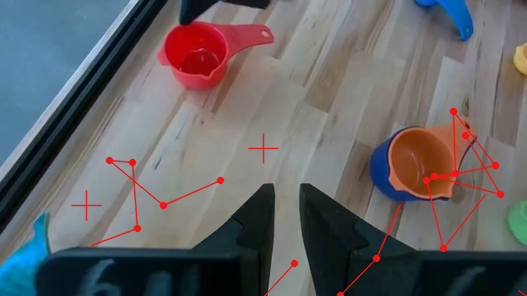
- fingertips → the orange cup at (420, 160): 30.0 centimeters.
